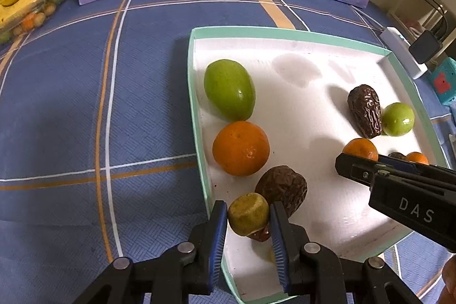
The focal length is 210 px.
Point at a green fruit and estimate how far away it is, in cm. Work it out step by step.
Pixel: (227, 83)
Edges: (210, 100), (251, 80)
Span in pixels = sqrt((251 - 210)^2 + (100 - 80)^2) = 46 px
True span: about 3.6 cm
Distance = focal length * true span / span in pixels = 210 * 3.6 / 46 = 16.4 cm
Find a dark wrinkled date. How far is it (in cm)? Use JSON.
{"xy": [363, 102], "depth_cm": 18.7}
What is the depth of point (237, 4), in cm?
25.2
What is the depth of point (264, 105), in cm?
19.1
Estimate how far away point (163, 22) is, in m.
0.213
